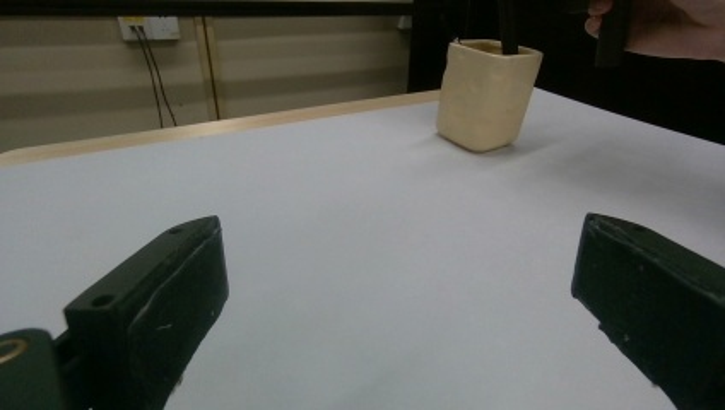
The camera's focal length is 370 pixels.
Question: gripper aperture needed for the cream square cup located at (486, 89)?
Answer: Around 97 mm, I'd say.

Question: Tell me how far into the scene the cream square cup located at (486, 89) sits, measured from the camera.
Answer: Its depth is about 385 mm.

